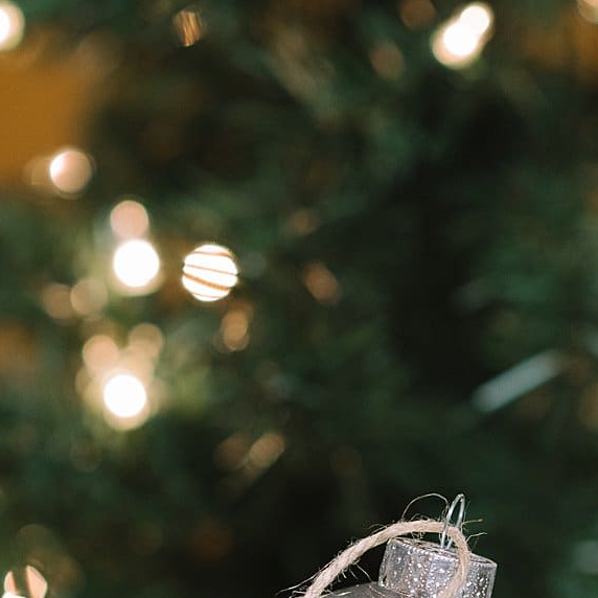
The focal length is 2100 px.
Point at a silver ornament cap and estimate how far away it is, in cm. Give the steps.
Position in the image: (436, 568)
Edges: (382, 559), (492, 578)
Span in pixels = sqrt((492 - 382)^2 + (578 - 559)^2) = 112 px
Actual span ≈ 2.6 cm
Depth = focal length * actual span / span in pixels = 2100 * 2.6 / 112 = 48.8 cm
